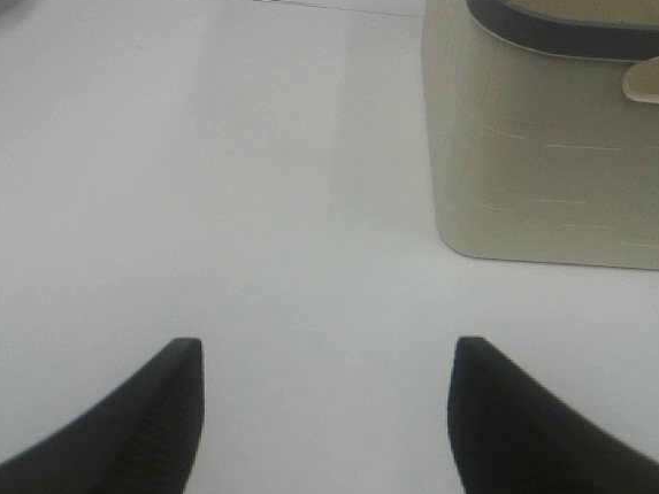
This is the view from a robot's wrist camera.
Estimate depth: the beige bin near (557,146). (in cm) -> Roughly 34.8 centimeters from the viewpoint.
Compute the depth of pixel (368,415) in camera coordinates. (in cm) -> Roughly 37.1 centimeters from the viewpoint.
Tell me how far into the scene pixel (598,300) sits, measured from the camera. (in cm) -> Close to 43.4 centimeters.
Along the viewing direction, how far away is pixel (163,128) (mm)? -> That's 535 millimeters.
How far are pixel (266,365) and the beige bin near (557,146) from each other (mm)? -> Best guess: 232 millimeters.
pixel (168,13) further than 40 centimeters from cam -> yep
